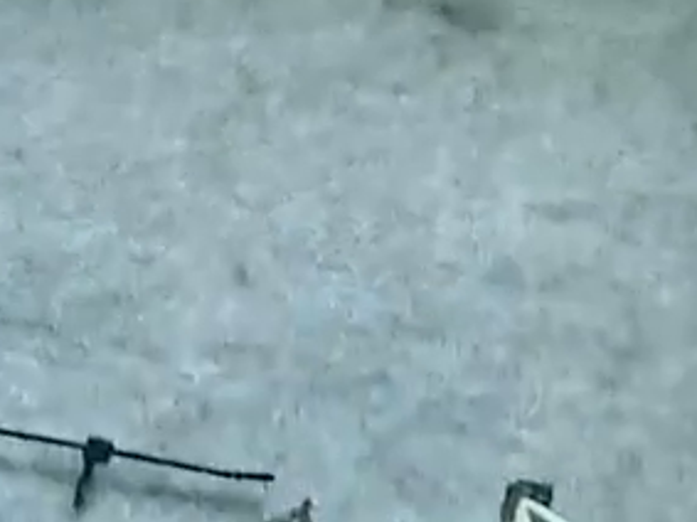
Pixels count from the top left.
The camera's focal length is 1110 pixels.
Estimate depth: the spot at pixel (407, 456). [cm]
About 20.8 cm.
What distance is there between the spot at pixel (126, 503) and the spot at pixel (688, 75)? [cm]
About 16.3 cm apart.
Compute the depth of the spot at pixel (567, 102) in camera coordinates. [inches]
The spot at pixel (567, 102) sits about 10.4 in away.
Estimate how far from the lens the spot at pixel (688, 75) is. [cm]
26.7 cm from the camera.
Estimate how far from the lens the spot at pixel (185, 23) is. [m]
Around 0.292 m.
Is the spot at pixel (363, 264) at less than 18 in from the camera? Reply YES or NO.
YES
